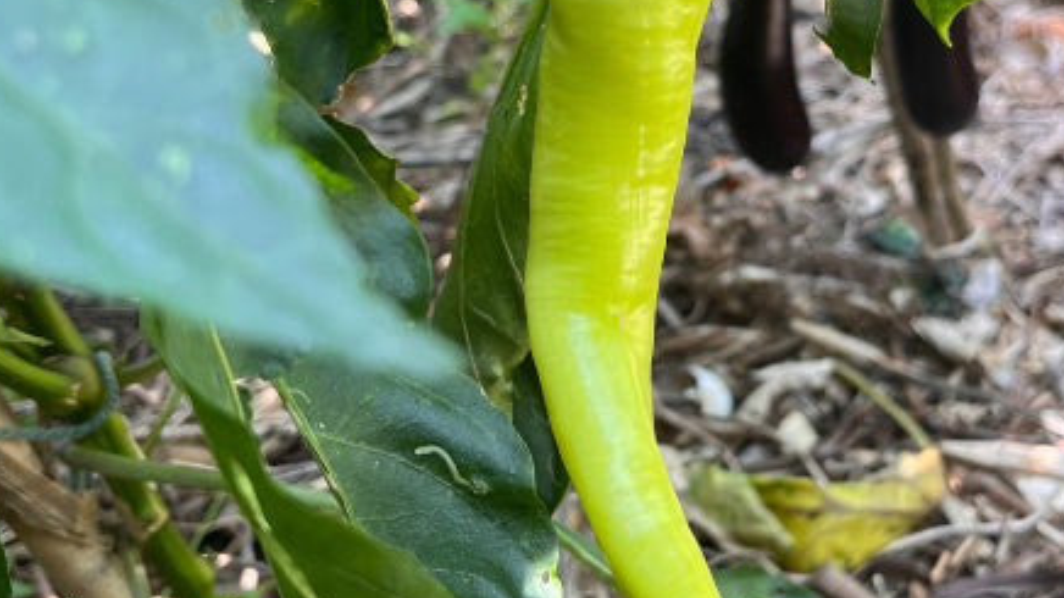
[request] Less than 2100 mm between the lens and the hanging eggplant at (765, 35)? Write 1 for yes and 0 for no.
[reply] 1
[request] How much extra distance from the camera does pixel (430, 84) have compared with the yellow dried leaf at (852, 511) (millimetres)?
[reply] 415
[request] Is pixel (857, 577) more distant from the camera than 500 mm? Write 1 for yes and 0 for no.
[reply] 1
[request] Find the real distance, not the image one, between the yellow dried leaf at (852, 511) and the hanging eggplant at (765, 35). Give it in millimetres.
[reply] 224
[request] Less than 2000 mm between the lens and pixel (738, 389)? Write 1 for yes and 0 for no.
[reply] 1
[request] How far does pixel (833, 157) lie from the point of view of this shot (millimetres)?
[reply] 1222
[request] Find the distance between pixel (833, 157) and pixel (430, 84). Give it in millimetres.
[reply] 225
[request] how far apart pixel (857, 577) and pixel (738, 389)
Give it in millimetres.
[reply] 134
